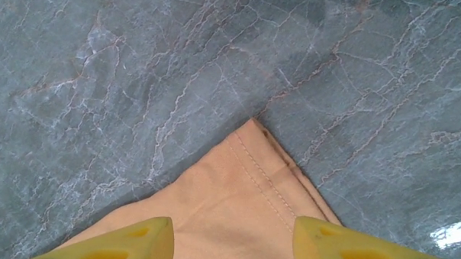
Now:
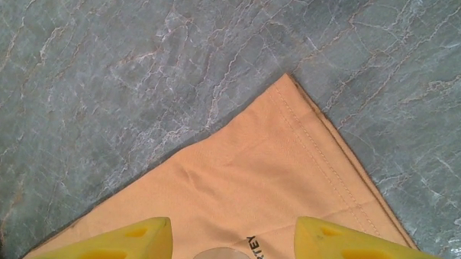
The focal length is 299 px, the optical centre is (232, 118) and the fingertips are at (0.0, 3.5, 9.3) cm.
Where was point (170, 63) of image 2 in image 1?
[97, 95]
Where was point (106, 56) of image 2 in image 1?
[8, 82]
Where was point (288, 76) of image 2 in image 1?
[254, 120]
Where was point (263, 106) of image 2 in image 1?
[222, 158]
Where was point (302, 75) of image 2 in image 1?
[272, 118]
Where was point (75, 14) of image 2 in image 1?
out of view
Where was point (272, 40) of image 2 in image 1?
[232, 71]
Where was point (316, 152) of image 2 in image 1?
[291, 218]
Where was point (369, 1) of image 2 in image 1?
[359, 25]
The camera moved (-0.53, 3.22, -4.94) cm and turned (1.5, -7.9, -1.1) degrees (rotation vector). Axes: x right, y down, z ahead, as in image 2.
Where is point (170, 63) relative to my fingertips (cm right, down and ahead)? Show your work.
In image 1: (97, 95)
Lens distortion: small
With the camera's turn undone = (97, 95) rotated by (-1.5, 7.9, 1.1) degrees = (145, 102)
Disparity in y = 102 - 63 = 39 px
Pixels from centre = 102 - 118 = -16 px
Depth = (focal length * move down - pixels from centre * move ahead) / disparity = (299 * 3.22 - (-16) * (-4.94)) / 39 = (962.78 - 79.04) / 39 = 883.74 / 39 = 22.7 cm
Right of the camera = (x - centre x) * depth / focal length = (170 - 232) * 22.7 / 299 = -4.7 cm
Down from the camera = (y - centre y) * depth / focal length = (63 - 118) * 22.7 / 299 = -4.2 cm
Offset = (right, down, depth) - fingertips = (-4.7, -4.2, 22.7) - (0.0, 3.5, 9.3) = (-4.7, -7.7, 13.4) cm
Between the fingers? no
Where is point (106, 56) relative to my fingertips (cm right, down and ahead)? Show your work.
In image 1: (8, 82)
Lens distortion: small
With the camera's turn undone = (8, 82) rotated by (-1.5, 7.9, 1.1) degrees = (68, 89)
Disparity in x = 68 - 106 = -38 px
Pixels from centre = 68 - 232 = -164 px
Depth = (focal length * move right - pixels from centre * move ahead) / disparity = (299 * (-0.53) - (-164) * (-4.94)) / (-38) = (-158.47 - 810.16) / (-38) = -968.63 / (-38) = 25.5 cm
Right of the camera = (x - centre x) * depth / focal length = (106 - 232) * 25.5 / 299 = -10.7 cm
Down from the camera = (y - centre y) * depth / focal length = (56 - 118) * 25.5 / 299 = -5.3 cm
Offset = (right, down, depth) - fingertips = (-10.7, -5.3, 25.5) - (0.0, 3.5, 9.3) = (-10.7, -8.8, 16.2) cm
Between the fingers? no
